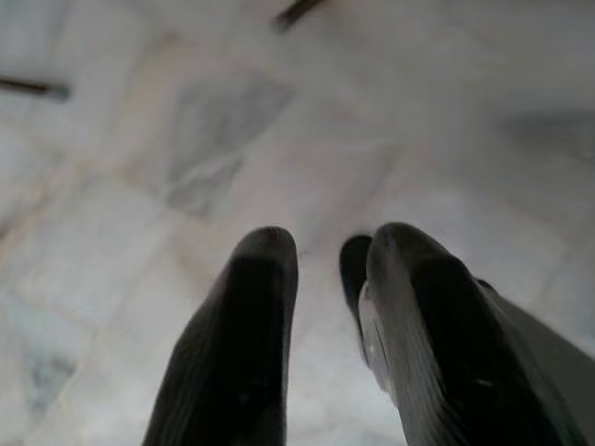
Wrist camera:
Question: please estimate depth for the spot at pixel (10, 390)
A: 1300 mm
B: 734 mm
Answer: B: 734 mm

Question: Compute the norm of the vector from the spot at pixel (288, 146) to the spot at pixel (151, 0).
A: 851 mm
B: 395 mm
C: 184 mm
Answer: B: 395 mm

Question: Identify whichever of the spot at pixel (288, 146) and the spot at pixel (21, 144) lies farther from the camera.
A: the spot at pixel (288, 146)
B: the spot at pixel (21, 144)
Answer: B: the spot at pixel (21, 144)

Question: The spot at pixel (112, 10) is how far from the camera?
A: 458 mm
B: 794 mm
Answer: B: 794 mm

